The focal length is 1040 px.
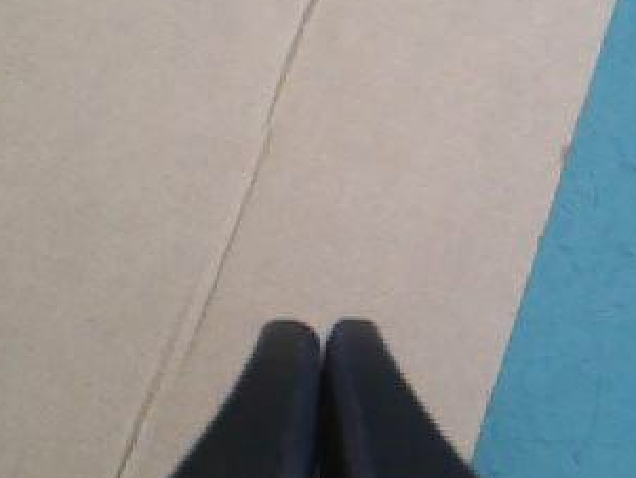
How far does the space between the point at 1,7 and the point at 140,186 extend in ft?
0.268

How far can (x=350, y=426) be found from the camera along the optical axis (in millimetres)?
96

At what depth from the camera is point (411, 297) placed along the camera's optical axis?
1.122ft

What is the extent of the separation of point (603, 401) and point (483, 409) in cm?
3.8

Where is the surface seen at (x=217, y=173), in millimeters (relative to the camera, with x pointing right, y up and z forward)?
(-33, 22, 346)

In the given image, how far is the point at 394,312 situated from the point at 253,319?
4.6cm

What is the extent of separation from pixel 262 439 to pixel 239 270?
24.8cm

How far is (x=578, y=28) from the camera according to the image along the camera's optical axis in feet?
1.183

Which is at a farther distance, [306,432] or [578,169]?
[578,169]

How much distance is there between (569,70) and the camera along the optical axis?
0.358 metres

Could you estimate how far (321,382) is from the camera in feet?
0.342

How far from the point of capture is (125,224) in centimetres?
34.2

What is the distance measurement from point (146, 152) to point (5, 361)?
0.260ft

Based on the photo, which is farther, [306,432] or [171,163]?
[171,163]

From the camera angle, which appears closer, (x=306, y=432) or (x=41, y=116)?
(x=306, y=432)

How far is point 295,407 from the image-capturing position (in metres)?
0.099

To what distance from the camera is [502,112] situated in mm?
354

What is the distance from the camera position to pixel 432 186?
349 millimetres

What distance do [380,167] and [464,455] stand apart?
0.313 ft

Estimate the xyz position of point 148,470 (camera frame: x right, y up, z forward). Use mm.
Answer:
(-52, -70, 327)

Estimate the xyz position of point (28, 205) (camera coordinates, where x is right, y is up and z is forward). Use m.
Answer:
(-0.095, 0.011, 0.342)
